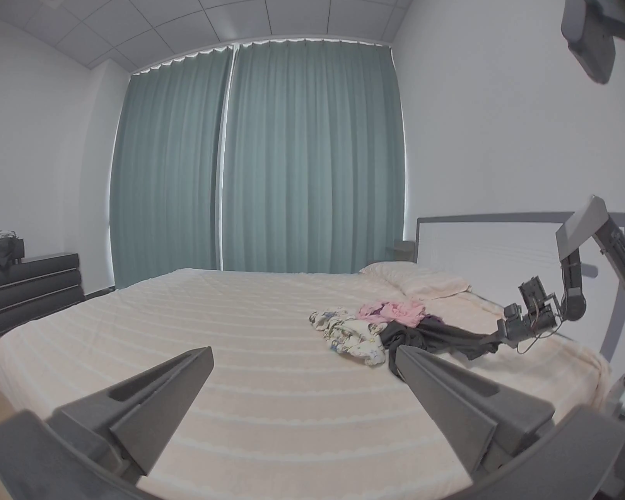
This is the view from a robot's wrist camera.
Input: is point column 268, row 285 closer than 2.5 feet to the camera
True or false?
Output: false
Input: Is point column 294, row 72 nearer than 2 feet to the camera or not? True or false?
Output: false
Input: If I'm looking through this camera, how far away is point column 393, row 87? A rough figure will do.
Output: 6 feet
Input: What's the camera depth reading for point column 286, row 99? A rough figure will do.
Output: 6 feet
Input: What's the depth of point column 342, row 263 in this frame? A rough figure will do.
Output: 6 feet
